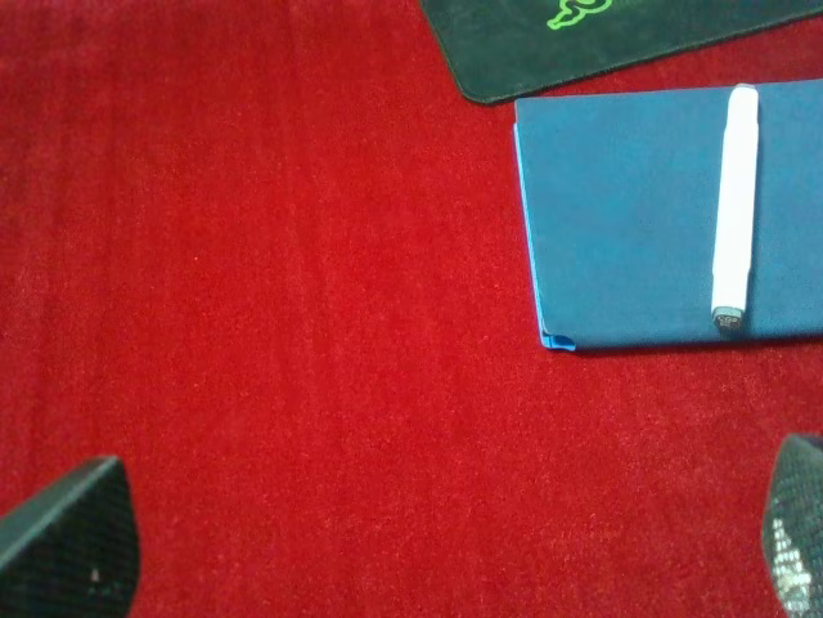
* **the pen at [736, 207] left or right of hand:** right
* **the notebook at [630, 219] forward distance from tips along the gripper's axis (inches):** 11.4
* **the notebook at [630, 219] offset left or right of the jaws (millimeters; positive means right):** +108
